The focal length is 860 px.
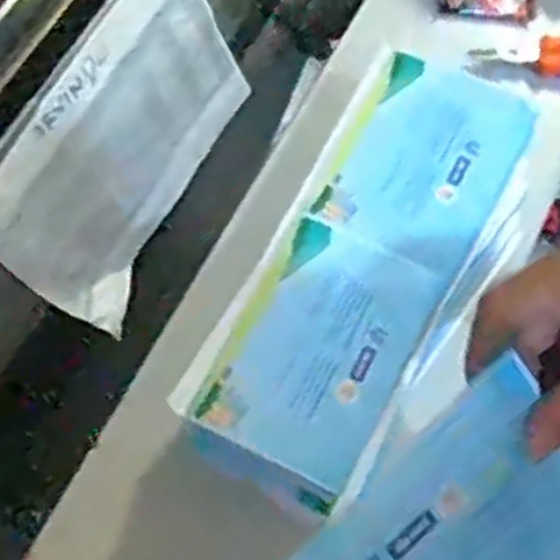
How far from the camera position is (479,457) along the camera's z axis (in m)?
0.358

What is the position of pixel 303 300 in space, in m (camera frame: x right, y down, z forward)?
(0.016, 0.013, 0.550)

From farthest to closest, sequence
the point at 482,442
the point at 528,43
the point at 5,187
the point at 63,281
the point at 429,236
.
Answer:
1. the point at 528,43
2. the point at 63,281
3. the point at 5,187
4. the point at 429,236
5. the point at 482,442

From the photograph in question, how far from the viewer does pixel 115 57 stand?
703mm

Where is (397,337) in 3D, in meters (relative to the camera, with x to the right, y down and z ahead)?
(0.076, 0.037, 0.545)

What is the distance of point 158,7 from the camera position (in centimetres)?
72.5

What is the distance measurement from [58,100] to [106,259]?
17.0 centimetres

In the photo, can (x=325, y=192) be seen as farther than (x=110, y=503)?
No

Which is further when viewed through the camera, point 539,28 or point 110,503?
point 539,28

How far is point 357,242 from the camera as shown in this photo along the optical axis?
56.3cm

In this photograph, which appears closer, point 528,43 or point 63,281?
point 63,281

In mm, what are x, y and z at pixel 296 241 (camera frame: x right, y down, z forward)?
(12, -26, 568)

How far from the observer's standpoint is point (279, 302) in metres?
0.551

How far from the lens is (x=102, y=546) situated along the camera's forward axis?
681 mm

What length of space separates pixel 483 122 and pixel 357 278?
15.2 centimetres

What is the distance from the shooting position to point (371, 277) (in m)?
0.555

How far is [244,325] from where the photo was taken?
550 millimetres

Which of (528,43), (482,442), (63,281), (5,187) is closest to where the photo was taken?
(482,442)

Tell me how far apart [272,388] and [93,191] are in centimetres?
30.0

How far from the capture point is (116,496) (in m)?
0.695

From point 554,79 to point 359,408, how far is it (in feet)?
1.408

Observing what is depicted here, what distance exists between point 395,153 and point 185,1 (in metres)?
0.270

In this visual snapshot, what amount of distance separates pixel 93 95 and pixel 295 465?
0.347 m
